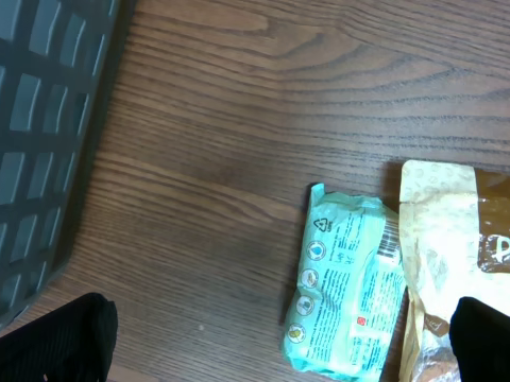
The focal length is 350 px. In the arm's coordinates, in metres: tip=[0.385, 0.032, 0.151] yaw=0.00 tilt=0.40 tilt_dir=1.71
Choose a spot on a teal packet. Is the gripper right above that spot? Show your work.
Teal packet: at (344, 309)
Going straight down, the gripper lands at: (289, 225)
Error right in the image: about 0.037 m
Error up in the image: about -0.050 m
Image right, in the arm's axes = (cos(yaw), sin(yaw)) = (cos(0.00), sin(0.00)) = (1.000, 0.000)
Image up, in the arm's axes = (-sin(yaw), cos(yaw)) = (0.000, 1.000)
Move = error right * image right + error up * image up = 0.037 * (1.000, 0.000) + (-0.050) * (0.000, 1.000) = (0.037, -0.050) m
Goal = tip + move = (0.385, 0.032) + (0.037, -0.050) = (0.422, -0.018) m
Distance to move = sqrt(0.037^2 + (-0.050)^2) = 0.062 m
Lined up (within 0.02 m)? 0.062 >= 0.02, so no
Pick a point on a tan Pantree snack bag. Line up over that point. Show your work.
Tan Pantree snack bag: at (509, 238)
Going straight down, the gripper lands at: (289, 225)
Error right in the image: about 0.124 m
Error up in the image: about 0.004 m
Image right, in the arm's axes = (cos(yaw), sin(yaw)) = (cos(0.00), sin(0.00)) = (1.000, 0.000)
Image up, in the arm's axes = (-sin(yaw), cos(yaw)) = (0.000, 1.000)
Move = error right * image right + error up * image up = 0.124 * (1.000, 0.000) + 0.004 * (0.000, 1.000) = (0.124, 0.004) m
Goal = tip + move = (0.385, 0.032) + (0.124, 0.004) = (0.509, 0.036) m
Distance to move = sqrt(0.124^2 + 0.004^2) = 0.124 m
Lined up to begin with (within 0.02 m)? 0.124 >= 0.02, so no
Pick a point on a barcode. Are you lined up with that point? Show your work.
Barcode: at (389, 245)
Going straight down, the gripper lands at: (289, 225)
Error right in the image: about 0.066 m
Error up in the image: about -0.008 m
Image right, in the arm's axes = (cos(yaw), sin(yaw)) = (cos(0.00), sin(0.00)) = (1.000, 0.000)
Image up, in the arm's axes = (-sin(yaw), cos(yaw)) = (0.000, 1.000)
Move = error right * image right + error up * image up = 0.066 * (1.000, 0.000) + (-0.008) * (0.000, 1.000) = (0.066, -0.008) m
Goal = tip + move = (0.385, 0.032) + (0.066, -0.008) = (0.451, 0.024) m
Distance to move = sqrt(0.066^2 + (-0.008)^2) = 0.066 m
Lined up (within 0.02 m)? 0.066 >= 0.02, so no
